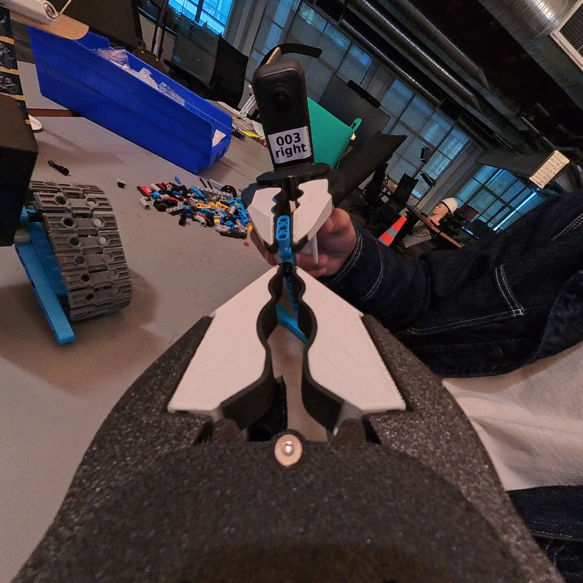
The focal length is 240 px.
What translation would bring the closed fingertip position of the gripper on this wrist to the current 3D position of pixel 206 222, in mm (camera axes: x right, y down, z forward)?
(-131, -92, 224)

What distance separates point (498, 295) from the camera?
1.077 ft

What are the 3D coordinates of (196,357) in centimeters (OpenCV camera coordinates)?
(-3.0, 2.1, 7.7)

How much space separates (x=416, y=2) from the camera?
3.52m

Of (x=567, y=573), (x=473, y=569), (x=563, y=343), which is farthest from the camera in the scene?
(x=563, y=343)

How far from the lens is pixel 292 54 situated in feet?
15.26

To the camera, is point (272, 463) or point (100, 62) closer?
point (272, 463)

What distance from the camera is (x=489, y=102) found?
4319 millimetres

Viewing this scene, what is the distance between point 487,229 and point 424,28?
351.0cm

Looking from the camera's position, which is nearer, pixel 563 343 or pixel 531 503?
pixel 531 503

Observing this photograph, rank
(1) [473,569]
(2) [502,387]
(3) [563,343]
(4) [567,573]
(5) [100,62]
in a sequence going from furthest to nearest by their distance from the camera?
(5) [100,62] → (2) [502,387] → (3) [563,343] → (4) [567,573] → (1) [473,569]

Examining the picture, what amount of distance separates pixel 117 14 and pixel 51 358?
0.48 m

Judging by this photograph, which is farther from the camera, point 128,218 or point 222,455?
point 128,218

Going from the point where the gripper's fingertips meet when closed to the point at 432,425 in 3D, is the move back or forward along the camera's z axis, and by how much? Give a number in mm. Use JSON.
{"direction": "back", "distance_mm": 93}

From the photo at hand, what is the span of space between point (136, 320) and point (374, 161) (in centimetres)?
105.3

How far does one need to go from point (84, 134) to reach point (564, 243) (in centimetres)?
69.3

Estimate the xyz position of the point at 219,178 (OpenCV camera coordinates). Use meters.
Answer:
(-0.161, -0.253, 0.550)

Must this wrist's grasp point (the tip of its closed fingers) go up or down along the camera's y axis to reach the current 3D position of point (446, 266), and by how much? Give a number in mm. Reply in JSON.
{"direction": "up", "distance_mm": 28}

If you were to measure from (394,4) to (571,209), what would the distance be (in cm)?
545.1

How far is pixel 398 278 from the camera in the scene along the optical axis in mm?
373

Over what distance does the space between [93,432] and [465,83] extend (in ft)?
20.97

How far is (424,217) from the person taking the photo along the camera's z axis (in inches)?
130.31

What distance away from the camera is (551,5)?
229.3 centimetres

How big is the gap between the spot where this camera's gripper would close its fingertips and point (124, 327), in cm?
15.2

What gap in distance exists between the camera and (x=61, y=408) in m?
0.15

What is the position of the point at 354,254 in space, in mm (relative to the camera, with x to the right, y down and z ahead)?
(83, -48, 319)

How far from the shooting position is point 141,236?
0.949ft
